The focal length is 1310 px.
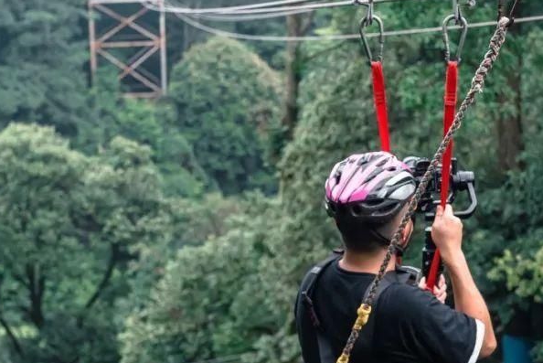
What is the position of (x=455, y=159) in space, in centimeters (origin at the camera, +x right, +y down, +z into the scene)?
(46, -5, 323)

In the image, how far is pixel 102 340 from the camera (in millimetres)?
24039

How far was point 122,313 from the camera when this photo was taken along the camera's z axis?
946 inches

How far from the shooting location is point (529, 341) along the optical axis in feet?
41.4

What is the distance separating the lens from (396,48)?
13332mm

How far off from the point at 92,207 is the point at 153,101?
894 centimetres

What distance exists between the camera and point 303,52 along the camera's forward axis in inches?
689

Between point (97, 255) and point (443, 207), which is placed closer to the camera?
point (443, 207)

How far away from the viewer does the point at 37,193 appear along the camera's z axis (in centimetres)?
2379

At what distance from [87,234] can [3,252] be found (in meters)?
1.70

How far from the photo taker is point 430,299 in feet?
9.88

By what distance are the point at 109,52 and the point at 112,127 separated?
3.13 m

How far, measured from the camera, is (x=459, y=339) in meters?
2.98

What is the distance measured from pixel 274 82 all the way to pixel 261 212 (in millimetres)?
13140

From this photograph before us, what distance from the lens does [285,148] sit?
1491 centimetres

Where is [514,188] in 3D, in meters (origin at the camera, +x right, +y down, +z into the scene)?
(2.35, 0.07, 12.63)

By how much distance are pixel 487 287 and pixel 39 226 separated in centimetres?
1247

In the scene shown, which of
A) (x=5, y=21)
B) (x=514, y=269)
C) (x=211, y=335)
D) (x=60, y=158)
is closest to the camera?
(x=514, y=269)

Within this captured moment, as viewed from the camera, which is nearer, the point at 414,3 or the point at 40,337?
the point at 414,3

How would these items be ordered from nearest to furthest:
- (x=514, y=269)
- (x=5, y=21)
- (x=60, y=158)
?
(x=514, y=269) → (x=60, y=158) → (x=5, y=21)

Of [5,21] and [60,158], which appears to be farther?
[5,21]

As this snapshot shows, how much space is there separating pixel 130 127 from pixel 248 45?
3.70 metres

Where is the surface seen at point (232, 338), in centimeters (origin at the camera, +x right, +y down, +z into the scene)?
(-49, 199, 1659)
